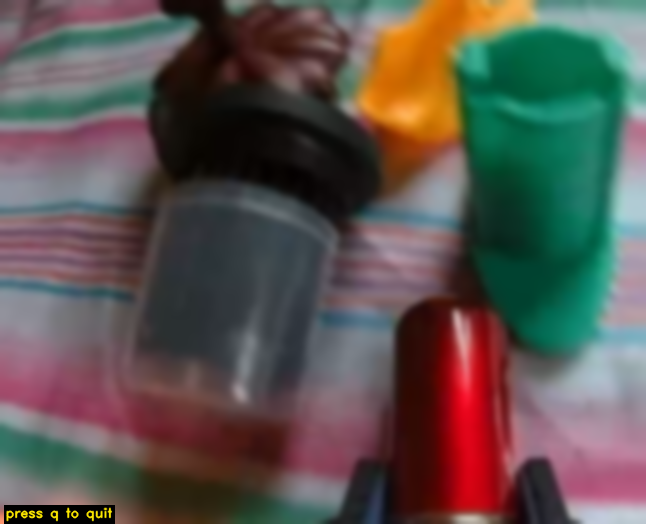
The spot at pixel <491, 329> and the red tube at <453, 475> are 33 mm apart.
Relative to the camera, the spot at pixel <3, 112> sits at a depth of 256 mm.
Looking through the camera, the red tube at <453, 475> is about 99 mm away.
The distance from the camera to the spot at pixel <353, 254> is 159 mm.
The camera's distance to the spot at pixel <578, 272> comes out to 132 mm.
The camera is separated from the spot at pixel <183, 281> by 120 mm.
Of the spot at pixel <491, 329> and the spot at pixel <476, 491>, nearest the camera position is the spot at pixel <476, 491>.
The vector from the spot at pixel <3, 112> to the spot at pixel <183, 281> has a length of 203 mm.
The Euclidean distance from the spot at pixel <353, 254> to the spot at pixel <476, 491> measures 77 mm.
